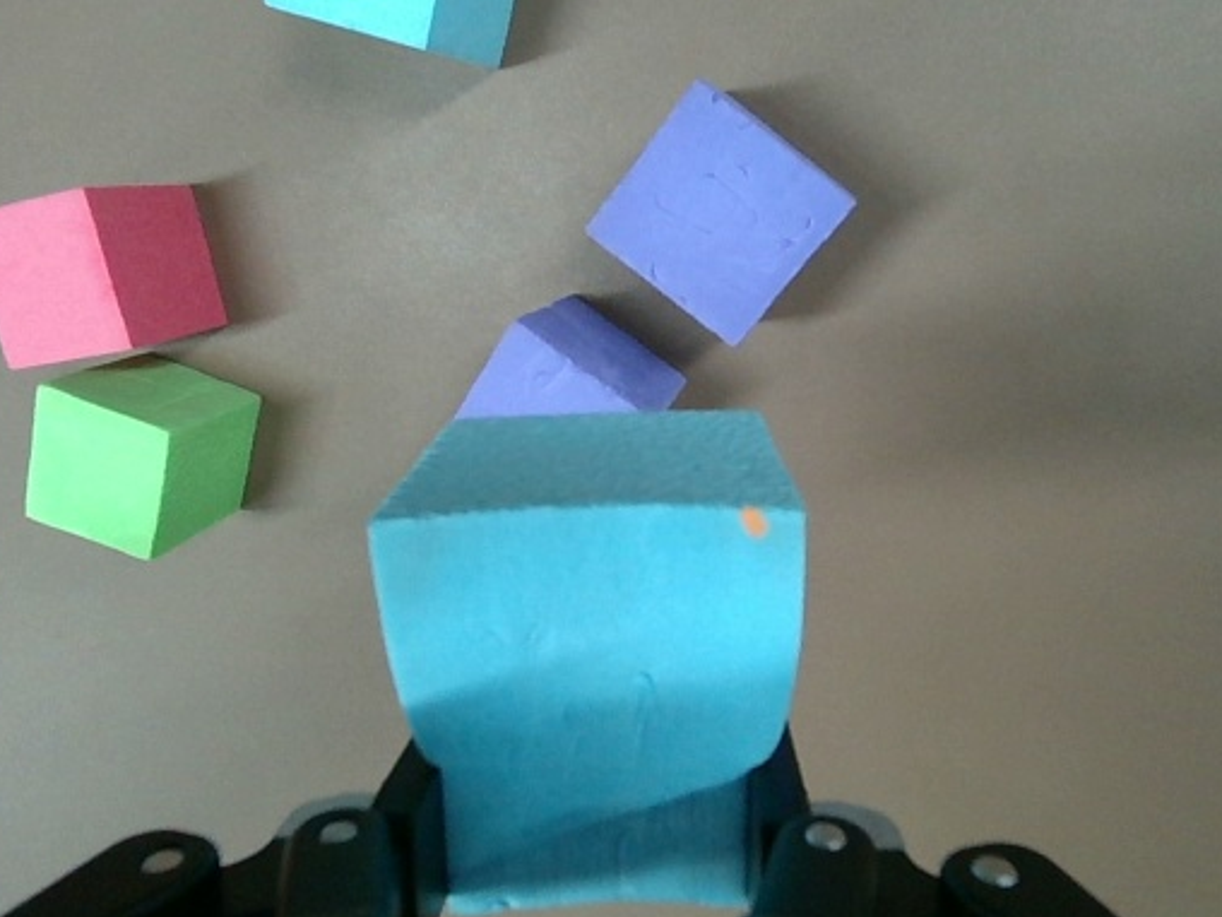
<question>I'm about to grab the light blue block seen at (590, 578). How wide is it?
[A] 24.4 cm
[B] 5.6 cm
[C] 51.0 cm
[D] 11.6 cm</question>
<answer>B</answer>
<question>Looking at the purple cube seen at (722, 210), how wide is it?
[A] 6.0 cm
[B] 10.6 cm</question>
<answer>A</answer>
